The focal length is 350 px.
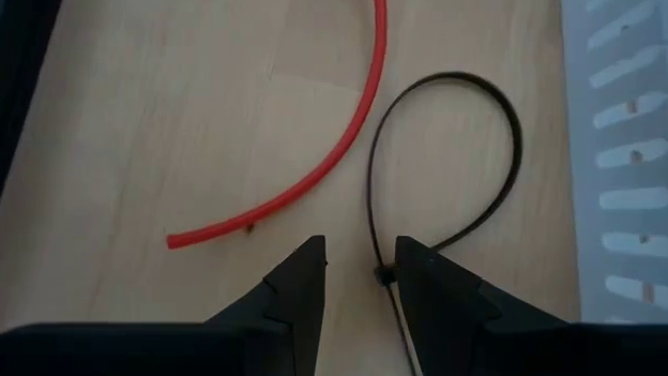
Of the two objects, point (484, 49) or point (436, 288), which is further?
point (484, 49)

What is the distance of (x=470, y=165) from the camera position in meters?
0.128

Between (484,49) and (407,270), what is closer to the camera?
(407,270)

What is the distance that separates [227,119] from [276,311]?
0.279ft

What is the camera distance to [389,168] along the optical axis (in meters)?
0.127

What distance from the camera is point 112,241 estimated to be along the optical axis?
121mm

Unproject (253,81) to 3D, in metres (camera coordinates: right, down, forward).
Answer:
(-0.030, -0.039, 0.127)

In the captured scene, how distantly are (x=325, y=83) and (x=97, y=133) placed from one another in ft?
0.276

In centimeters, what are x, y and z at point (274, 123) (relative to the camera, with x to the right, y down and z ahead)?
(-2.2, -2.3, 12.6)

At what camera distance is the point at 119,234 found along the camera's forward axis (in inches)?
4.77

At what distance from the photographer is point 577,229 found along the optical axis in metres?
0.127

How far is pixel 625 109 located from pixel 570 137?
24mm

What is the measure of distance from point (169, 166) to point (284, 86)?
0.050m

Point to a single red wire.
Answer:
(340,152)

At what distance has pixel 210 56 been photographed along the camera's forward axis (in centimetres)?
12.7

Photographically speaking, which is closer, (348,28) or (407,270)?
(407,270)

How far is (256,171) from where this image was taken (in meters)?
0.125

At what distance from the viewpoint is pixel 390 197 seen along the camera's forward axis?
126mm
